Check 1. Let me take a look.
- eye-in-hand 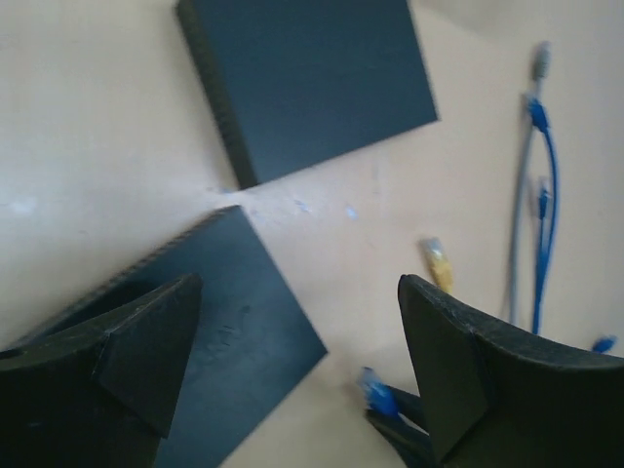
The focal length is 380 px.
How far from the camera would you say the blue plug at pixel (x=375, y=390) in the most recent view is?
23.0 centimetres.

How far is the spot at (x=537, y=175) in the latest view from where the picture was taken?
40.0 centimetres.

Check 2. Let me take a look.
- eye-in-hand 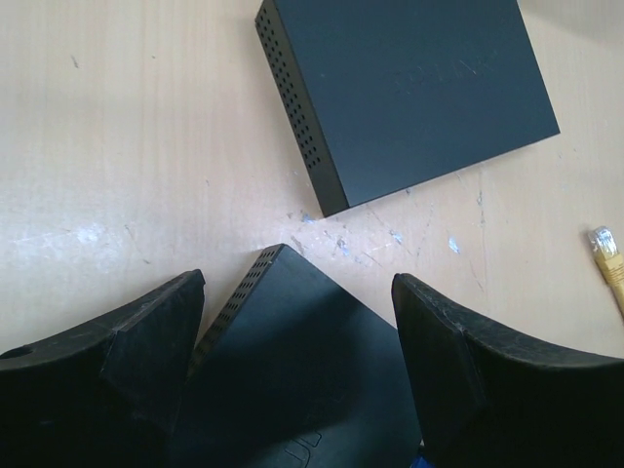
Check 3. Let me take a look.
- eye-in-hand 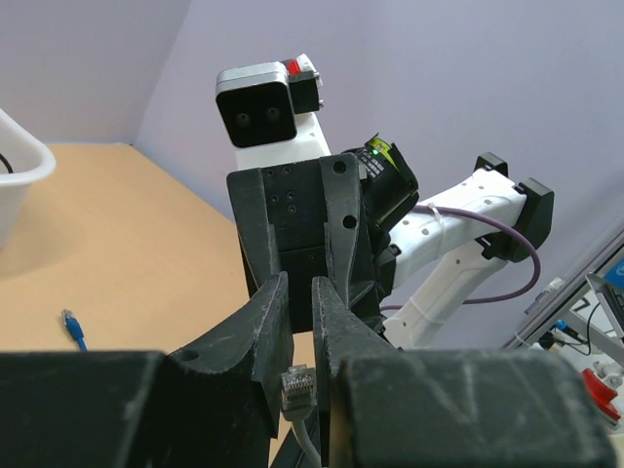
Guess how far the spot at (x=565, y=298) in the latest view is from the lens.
75.5 centimetres.

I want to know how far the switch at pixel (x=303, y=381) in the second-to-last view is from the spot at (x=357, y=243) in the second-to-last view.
7.0 centimetres.

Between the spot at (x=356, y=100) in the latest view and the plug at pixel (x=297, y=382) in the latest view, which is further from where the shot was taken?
The spot at (x=356, y=100) in the latest view.

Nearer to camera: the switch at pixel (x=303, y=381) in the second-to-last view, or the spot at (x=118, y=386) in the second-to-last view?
The spot at (x=118, y=386) in the second-to-last view.

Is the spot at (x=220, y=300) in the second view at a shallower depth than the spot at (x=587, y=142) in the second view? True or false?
True.

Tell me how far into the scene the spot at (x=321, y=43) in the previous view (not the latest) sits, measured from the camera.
16.0 centimetres.

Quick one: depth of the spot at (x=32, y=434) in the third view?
2.9 centimetres.

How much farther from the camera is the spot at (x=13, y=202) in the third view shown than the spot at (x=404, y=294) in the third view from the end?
28.4 centimetres.

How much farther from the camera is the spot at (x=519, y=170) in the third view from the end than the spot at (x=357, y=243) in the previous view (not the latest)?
19.5 centimetres.

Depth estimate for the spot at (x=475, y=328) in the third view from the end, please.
8.9 centimetres.

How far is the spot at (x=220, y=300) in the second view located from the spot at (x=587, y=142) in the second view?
28.1 centimetres.

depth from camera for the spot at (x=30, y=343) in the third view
41.6 centimetres.

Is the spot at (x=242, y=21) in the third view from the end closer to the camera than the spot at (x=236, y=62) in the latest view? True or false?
True.

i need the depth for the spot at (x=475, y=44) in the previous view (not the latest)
19.9 centimetres.

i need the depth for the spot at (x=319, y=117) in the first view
21.3 centimetres.

